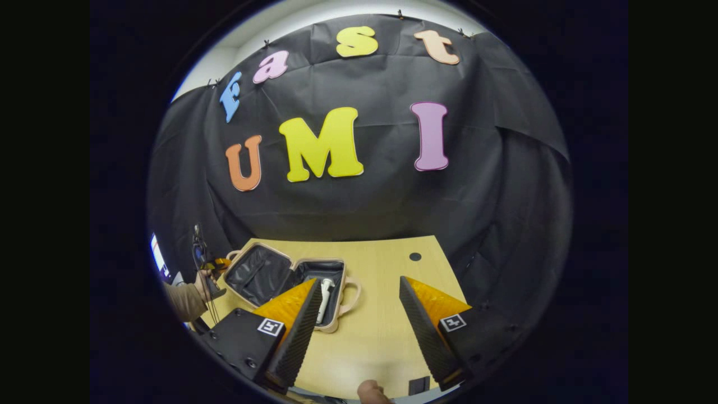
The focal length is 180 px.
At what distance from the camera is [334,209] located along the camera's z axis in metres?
0.850

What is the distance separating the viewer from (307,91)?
0.603m

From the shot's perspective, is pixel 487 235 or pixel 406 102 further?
pixel 487 235

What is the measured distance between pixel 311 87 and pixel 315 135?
0.885 feet

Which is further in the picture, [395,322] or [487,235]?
[487,235]

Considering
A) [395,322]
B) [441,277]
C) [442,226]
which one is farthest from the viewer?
[442,226]

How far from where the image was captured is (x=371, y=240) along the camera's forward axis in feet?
3.075

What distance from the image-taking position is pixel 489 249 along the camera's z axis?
915 millimetres

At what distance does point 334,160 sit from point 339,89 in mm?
367

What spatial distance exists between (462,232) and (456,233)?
1.54 inches

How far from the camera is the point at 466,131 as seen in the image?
2.086ft

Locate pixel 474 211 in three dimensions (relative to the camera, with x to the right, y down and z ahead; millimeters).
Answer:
(595, -42, 803)

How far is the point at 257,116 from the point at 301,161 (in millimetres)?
393

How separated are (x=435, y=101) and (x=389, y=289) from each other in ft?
2.889

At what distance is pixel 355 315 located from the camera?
0.546m

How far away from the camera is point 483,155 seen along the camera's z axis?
67.8 cm

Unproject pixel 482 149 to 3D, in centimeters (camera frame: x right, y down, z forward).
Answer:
(58.7, -37.1, 66.5)

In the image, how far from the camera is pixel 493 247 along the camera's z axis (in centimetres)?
88.4

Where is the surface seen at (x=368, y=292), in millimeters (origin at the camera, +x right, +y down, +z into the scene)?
(41, 309, 640)

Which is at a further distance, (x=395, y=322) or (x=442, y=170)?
(x=442, y=170)

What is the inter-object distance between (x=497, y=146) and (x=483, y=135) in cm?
10.5

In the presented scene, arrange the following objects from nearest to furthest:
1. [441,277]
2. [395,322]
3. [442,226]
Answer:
1. [395,322]
2. [441,277]
3. [442,226]

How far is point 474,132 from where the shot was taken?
2.073 ft
